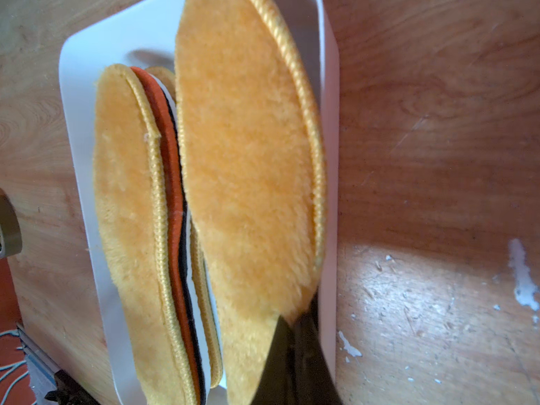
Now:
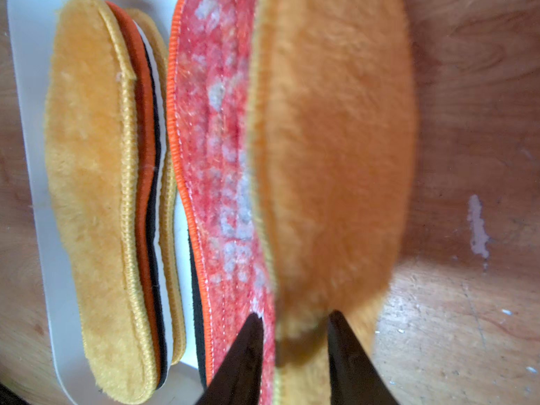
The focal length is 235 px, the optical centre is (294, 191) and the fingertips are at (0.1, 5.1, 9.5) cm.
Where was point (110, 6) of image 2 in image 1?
[136, 72]
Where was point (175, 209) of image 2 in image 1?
[202, 249]
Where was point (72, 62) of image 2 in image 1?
[109, 126]
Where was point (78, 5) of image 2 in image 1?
[111, 76]
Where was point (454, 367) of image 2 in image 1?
out of view
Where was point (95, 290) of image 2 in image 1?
[141, 323]
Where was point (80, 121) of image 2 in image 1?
[119, 176]
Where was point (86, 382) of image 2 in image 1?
[140, 400]
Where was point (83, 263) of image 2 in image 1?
[130, 299]
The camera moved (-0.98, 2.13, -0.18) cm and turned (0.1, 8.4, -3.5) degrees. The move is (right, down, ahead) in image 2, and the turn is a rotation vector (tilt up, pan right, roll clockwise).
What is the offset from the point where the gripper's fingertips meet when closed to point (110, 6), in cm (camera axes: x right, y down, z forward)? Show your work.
In image 1: (136, 72)
Lens distortion: small, but non-square pixels can throw off triangulation
Depth by eye ≈ 13.0 cm
Right of the camera ≈ -10.2 cm
Down from the camera ≈ -9.6 cm
Offset = (right, down, depth) - fingertips = (-10.2, -9.6, 13.0) - (0.1, 5.1, 9.5) = (-10.3, -14.7, 3.5) cm
Would closing now pinch that exact spot? no
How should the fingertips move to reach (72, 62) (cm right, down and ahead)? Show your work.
In image 1: (109, 126)
Lens distortion: small, but non-square pixels can throw off triangulation
Depth by eye ≈ 13.2 cm
Right of the camera ≈ -12.5 cm
Down from the camera ≈ -6.7 cm
Offset = (right, down, depth) - fingertips = (-12.5, -6.7, 13.2) - (0.1, 5.1, 9.5) = (-12.6, -11.8, 3.7) cm
Would closing now pinch that exact spot? no
